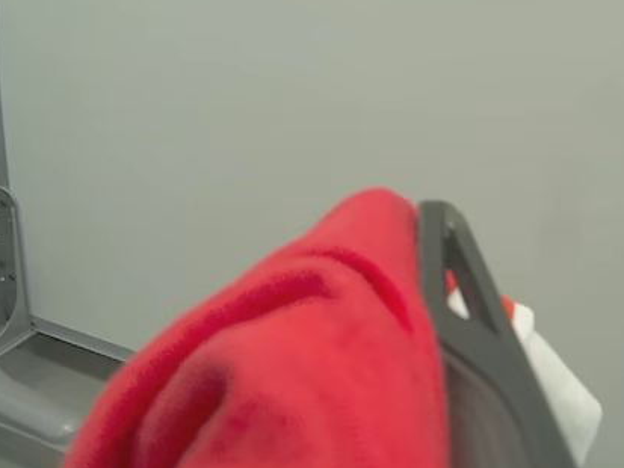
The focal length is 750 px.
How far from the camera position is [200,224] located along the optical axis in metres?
0.754

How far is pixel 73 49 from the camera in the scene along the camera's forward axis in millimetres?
728

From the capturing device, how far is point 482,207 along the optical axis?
0.618 meters

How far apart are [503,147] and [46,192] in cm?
50.0

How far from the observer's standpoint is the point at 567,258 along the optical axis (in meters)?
0.606

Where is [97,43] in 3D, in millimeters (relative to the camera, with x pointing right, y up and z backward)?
(-204, 183, -714)

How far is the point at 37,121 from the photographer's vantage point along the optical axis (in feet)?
2.579

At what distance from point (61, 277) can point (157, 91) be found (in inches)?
10.93

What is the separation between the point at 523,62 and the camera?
554mm

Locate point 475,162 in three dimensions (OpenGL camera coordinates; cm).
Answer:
(13.6, 5.9, -60.5)

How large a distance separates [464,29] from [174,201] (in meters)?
0.345

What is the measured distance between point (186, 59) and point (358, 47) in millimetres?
170

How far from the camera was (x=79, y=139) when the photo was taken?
2.534 ft

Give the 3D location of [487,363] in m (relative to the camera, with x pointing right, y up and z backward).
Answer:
(0.018, -0.013, -0.077)

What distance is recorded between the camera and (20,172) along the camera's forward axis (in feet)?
2.708

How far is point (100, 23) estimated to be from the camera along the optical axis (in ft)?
2.306
